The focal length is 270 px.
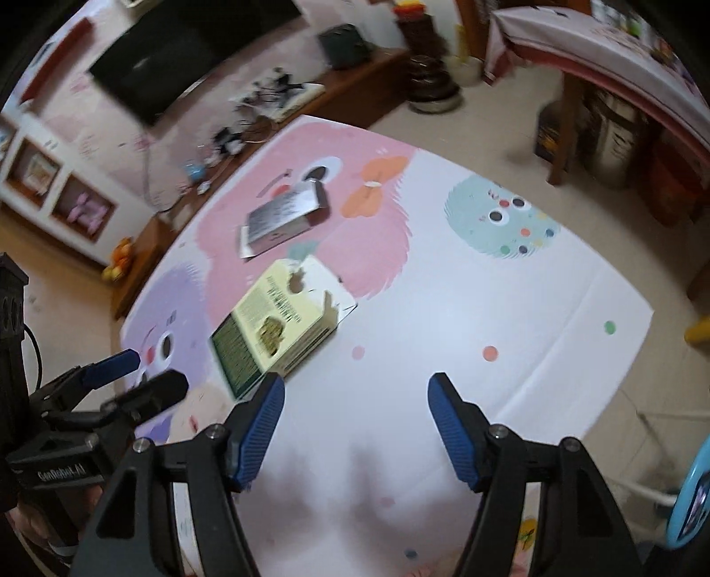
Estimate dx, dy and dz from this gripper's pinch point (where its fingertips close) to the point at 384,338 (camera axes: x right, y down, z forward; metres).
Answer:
(0.024, -0.008, 0.105)

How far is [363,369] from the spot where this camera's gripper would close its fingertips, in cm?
10.5

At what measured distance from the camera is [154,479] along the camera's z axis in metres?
0.052

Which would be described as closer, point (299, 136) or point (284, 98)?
point (299, 136)

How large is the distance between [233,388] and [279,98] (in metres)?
1.505

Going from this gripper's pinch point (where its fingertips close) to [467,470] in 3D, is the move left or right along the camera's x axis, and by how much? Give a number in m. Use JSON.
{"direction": "right", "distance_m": 0.034}

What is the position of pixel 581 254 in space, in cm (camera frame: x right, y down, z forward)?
(20.9, -4.8, 18.5)

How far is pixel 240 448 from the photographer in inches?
2.77

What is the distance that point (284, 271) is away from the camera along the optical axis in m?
0.264

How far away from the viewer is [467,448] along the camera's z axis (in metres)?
0.073

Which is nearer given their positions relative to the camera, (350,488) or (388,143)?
(350,488)

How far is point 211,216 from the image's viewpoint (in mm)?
443

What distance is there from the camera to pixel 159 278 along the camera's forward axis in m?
0.455

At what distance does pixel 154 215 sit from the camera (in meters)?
1.147

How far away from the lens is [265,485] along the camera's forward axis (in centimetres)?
22.4

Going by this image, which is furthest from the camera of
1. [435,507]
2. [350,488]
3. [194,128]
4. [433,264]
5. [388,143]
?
[194,128]

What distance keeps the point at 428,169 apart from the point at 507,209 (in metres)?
0.106

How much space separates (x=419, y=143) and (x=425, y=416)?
1388 millimetres

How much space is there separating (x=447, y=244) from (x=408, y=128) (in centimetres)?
141.5

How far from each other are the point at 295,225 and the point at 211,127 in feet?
4.799

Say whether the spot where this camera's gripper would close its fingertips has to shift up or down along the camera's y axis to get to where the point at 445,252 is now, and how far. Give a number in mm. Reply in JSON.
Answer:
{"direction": "up", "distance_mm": 85}

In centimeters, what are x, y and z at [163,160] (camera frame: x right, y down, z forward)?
(-109.1, -82.4, 109.1)

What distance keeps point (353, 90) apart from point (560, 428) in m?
1.620

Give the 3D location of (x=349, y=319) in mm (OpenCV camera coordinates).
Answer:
(-6, 13, 254)

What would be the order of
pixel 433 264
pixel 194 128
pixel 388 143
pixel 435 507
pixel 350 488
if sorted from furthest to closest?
1. pixel 194 128
2. pixel 388 143
3. pixel 433 264
4. pixel 350 488
5. pixel 435 507

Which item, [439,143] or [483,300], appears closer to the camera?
[483,300]

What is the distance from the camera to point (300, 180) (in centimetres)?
36.6
